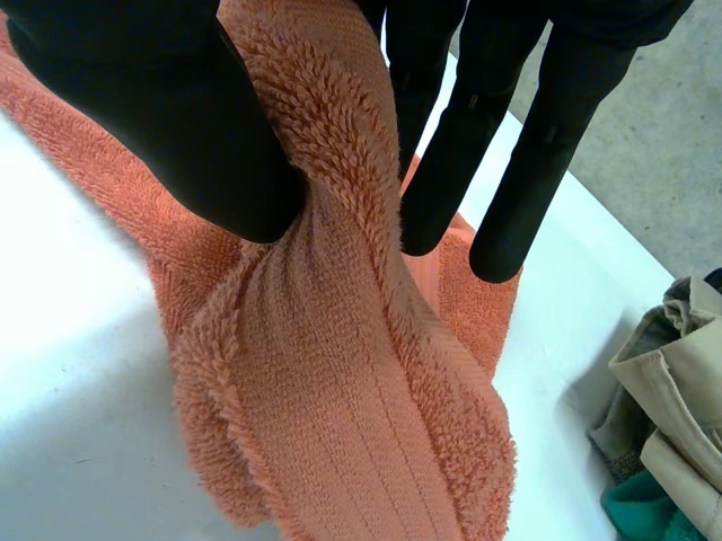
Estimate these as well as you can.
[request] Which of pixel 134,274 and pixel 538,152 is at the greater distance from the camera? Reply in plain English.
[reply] Pixel 134,274 is the more distant one.
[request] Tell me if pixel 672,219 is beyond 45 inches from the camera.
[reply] No.
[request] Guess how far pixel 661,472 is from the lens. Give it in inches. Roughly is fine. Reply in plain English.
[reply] Around 8 inches.
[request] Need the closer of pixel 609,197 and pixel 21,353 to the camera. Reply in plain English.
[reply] Pixel 21,353 is nearer the lens.
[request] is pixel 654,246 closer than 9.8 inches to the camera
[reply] No.
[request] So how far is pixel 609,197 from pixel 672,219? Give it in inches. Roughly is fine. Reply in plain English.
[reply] Roughly 3 inches in a straight line.
